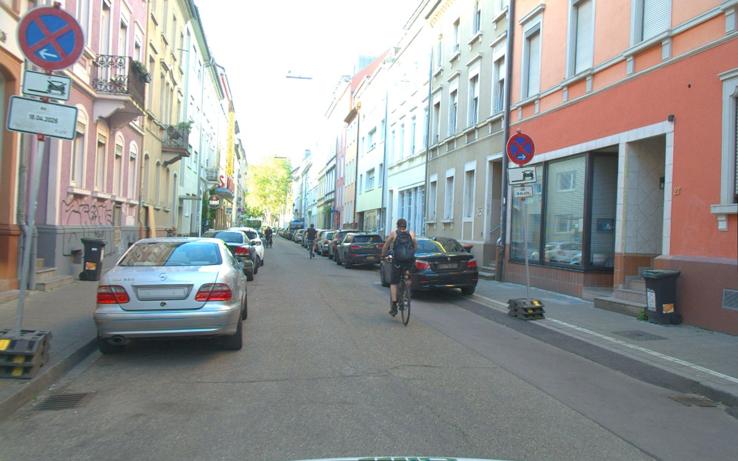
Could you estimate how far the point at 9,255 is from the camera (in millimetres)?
10857

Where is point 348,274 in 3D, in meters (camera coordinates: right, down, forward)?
(-0.97, 1.64, 22.65)

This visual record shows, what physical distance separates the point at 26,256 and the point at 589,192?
39.5 ft

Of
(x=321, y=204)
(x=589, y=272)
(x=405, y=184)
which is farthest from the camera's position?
(x=321, y=204)

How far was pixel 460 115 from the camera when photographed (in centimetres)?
2474

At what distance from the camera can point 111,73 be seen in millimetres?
17422

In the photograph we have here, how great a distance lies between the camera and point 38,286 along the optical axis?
11.7 meters

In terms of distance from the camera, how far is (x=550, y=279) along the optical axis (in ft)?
54.2

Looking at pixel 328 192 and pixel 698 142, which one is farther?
pixel 328 192

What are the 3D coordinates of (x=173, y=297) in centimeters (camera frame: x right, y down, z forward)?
(-227, 75, 696)

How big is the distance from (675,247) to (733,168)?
1.84m

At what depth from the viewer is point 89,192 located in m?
15.2

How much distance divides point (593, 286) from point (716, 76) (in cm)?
563

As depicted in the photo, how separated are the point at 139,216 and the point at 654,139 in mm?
16981

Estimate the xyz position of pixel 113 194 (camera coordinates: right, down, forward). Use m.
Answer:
(-7.67, -0.89, 18.21)

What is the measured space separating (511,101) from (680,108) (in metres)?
8.21

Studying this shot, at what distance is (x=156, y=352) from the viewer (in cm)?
761

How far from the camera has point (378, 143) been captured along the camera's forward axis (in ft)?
137

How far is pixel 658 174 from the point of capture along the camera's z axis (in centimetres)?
1329

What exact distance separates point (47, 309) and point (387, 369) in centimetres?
623

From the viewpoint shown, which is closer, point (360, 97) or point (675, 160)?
point (675, 160)

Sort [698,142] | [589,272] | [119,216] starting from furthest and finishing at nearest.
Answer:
[119,216], [589,272], [698,142]

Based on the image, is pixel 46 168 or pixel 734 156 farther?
pixel 46 168
